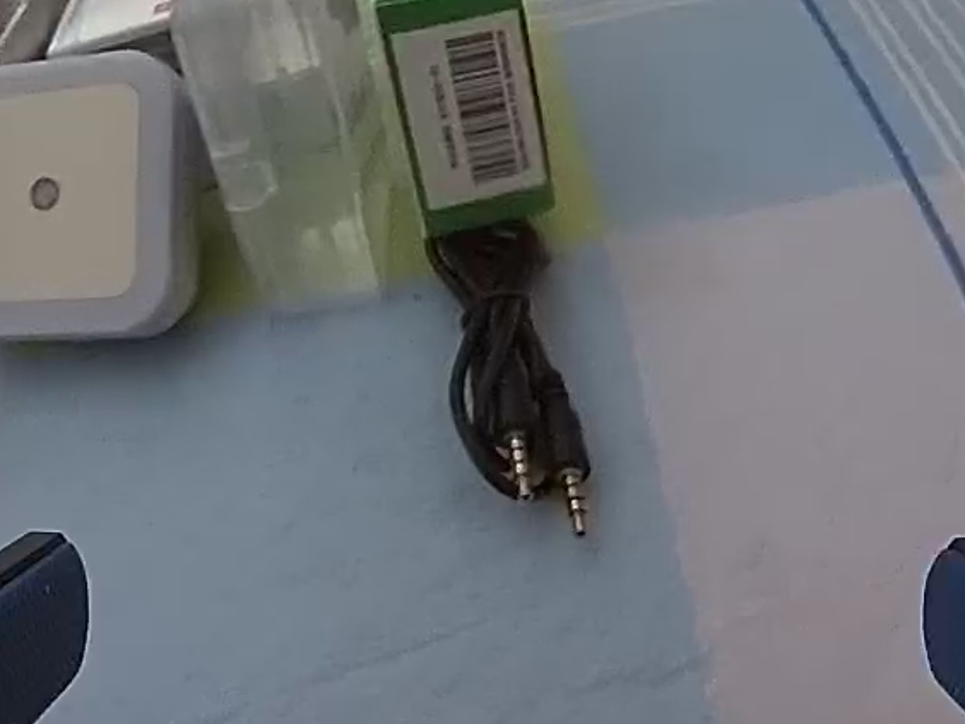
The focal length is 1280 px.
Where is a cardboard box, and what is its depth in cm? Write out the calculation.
Location: (447, 9)
Endpoints: (386, 55), (525, 27)
Size in the image = sqrt((525 - 386)^2 + (55 - 27)^2) = 142 px
Real size ≈ 2.9 cm
Distance = focal length * real size / size in the image = 1280 * 2.9 / 142 = 26.1 cm
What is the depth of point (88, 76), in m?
0.283
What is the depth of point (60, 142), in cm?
28.1
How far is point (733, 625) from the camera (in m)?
0.216
